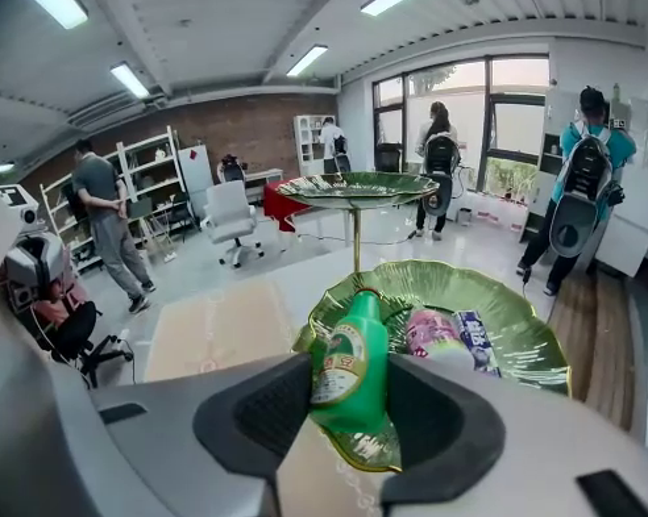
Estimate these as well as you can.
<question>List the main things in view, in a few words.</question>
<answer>Gripper, green bottle, tiered green tray, packaged items, people, office chair, shelves, windows</answer>
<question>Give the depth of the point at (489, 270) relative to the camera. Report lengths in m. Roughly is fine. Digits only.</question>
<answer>1.53</answer>
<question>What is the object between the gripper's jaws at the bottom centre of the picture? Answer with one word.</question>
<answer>Bottle</answer>
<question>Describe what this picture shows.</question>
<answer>A gripper holds a small item over a green two-tiered tray with a couple of packaged items on it, in a bright room where several people stand in the background.</answer>
